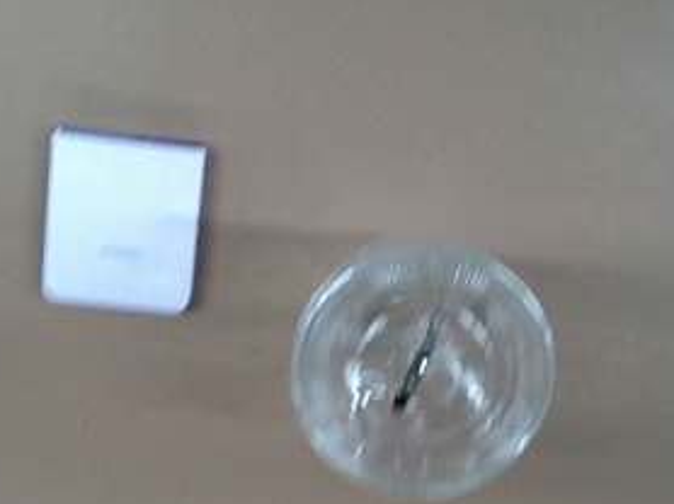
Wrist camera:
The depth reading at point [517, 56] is 0.478 metres.
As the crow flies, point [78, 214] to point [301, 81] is 0.132 metres.
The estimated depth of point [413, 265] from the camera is 0.350 metres.
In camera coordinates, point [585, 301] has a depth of 0.500 metres.
